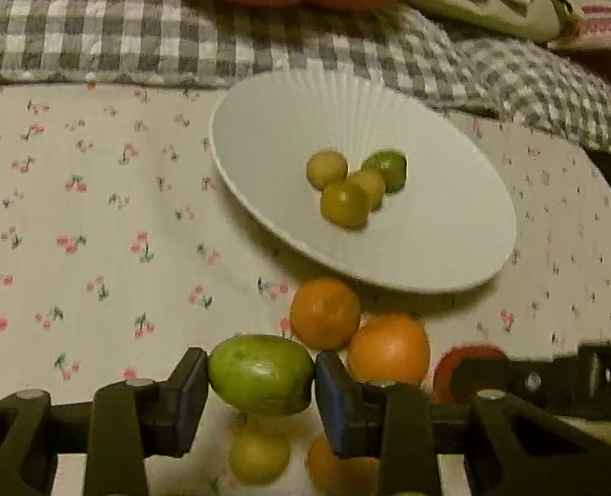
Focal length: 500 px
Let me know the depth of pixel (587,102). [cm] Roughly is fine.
57cm.
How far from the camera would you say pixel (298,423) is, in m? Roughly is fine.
0.23m.
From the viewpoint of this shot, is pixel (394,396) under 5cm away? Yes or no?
No.
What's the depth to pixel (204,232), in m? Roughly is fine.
0.29m.
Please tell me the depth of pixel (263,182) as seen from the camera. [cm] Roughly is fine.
30cm.
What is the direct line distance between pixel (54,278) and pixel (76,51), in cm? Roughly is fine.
20cm.
